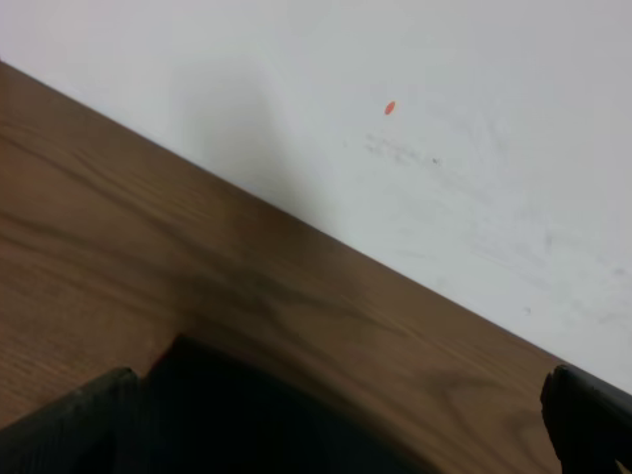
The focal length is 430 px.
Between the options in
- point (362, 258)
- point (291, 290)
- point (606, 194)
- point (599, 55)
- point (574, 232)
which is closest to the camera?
point (599, 55)

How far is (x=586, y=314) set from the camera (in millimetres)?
401

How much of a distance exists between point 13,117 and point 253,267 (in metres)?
0.262

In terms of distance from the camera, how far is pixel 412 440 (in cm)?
36.3

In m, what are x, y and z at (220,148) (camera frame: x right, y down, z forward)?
(-0.092, -0.086, 0.421)

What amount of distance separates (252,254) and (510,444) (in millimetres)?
303

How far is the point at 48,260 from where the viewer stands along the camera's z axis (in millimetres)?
351

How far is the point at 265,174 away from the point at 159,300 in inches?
6.05

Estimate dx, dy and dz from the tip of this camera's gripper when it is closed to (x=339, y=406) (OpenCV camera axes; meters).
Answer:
(0.014, 0.109, 0.264)

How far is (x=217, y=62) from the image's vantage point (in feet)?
1.158

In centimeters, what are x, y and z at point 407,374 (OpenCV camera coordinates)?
(8.6, 12.9, 39.6)

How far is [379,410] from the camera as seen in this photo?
0.369 m

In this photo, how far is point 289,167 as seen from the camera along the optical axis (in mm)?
407

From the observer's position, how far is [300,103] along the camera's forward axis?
0.352 m

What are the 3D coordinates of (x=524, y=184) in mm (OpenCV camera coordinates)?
(166, -41, 329)

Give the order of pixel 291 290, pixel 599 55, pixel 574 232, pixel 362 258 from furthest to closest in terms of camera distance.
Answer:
pixel 362 258 → pixel 291 290 → pixel 574 232 → pixel 599 55

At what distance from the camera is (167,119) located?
419mm

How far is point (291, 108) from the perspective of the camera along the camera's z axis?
358 millimetres

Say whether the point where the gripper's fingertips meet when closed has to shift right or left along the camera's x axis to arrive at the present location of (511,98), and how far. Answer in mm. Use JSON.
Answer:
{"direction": "right", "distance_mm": 130}

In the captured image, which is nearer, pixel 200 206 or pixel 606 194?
pixel 606 194

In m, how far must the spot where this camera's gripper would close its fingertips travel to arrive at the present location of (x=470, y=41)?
0.257

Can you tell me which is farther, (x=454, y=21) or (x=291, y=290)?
(x=291, y=290)

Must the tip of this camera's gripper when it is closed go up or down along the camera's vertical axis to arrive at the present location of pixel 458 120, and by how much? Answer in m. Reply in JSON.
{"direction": "up", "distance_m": 0.121}

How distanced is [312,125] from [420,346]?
0.235 metres

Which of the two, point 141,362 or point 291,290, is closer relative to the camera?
point 141,362

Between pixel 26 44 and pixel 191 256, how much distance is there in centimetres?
25.3

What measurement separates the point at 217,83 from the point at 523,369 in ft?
1.364
